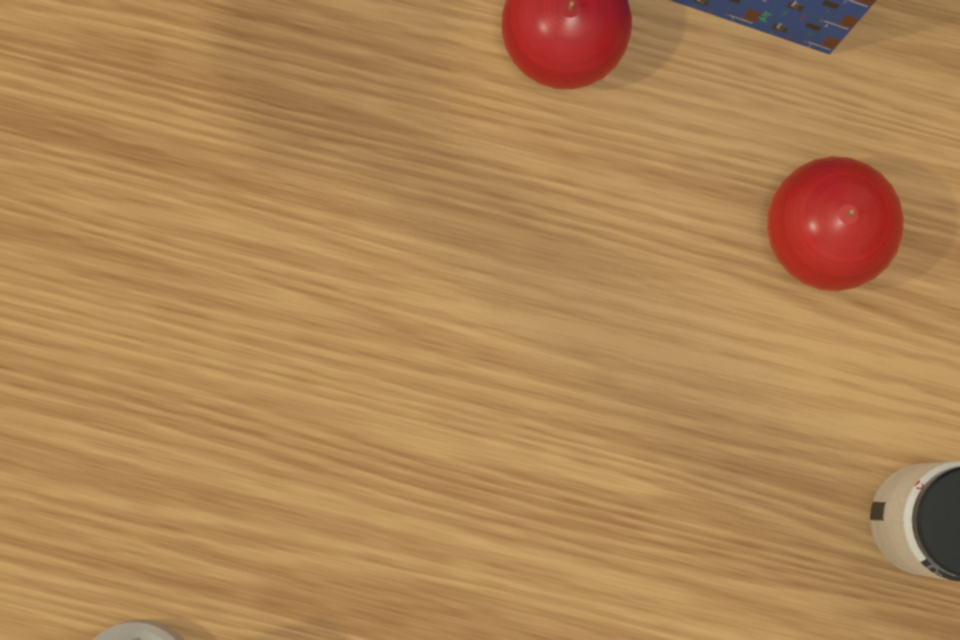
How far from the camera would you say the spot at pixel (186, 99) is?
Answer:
115.6 cm
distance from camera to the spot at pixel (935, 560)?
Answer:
102.8 cm
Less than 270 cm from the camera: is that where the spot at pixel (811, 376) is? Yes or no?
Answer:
yes
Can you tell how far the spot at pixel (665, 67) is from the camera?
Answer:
116.3 cm
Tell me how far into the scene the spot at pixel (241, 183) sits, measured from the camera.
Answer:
115.1 cm
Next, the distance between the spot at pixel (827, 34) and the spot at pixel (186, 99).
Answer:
39.4 cm
